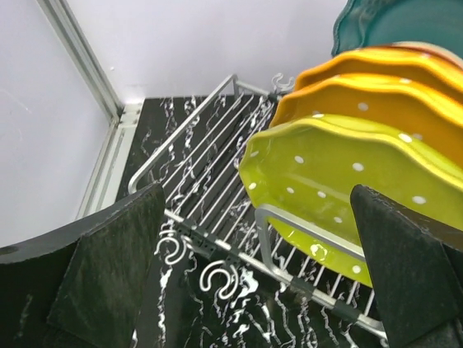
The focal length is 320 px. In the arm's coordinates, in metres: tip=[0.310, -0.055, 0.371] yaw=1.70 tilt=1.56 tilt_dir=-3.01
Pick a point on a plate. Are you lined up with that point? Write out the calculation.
Plate: at (302, 166)
Going straight down, the gripper lands at: (270, 340)
Offset right in the picture ≈ 0.029 m
Offset up in the picture ≈ 0.067 m
Picture right, in the arm's axes = (cos(yaw), sin(yaw)) = (cos(1.70), sin(1.70)) = (-0.129, 0.992)
Picture up, in the arm's axes = (-sin(yaw), cos(yaw)) = (-0.992, -0.129)
Move = offset right × picture right + offset up × picture up = 0.029 × (-0.129, 0.992) + 0.067 × (-0.992, -0.129) = (-0.070, 0.020) m
New position = tip + move = (0.310, -0.055) + (-0.070, 0.020) = (0.240, -0.035) m
Length of the move = √((-0.070)² + 0.020²) = 0.073 m
Lined up (within 0.02 m)? 0.073 ≥ 0.02, so no
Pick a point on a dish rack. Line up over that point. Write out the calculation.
Dish rack: at (226, 232)
Going straight down, the gripper lands at: (270, 340)
Offset right in the picture ≈ -0.071 m
Offset up in the picture ≈ 0.154 m
Picture right, in the arm's axes = (cos(yaw), sin(yaw)) = (cos(1.70), sin(1.70)) = (-0.129, 0.992)
Picture up, in the arm's axes = (-sin(yaw), cos(yaw)) = (-0.992, -0.129)
Move = offset right × picture right + offset up × picture up = -0.071 × (-0.129, 0.992) + 0.154 × (-0.992, -0.129) = (-0.144, -0.090) m
New position = tip + move = (0.310, -0.055) + (-0.144, -0.090) = (0.166, -0.145) m
Length of the move = √((-0.144)² + (-0.090)²) = 0.170 m
Lined up before the move (within 0.02 m)? 0.170 ≥ 0.02, so no
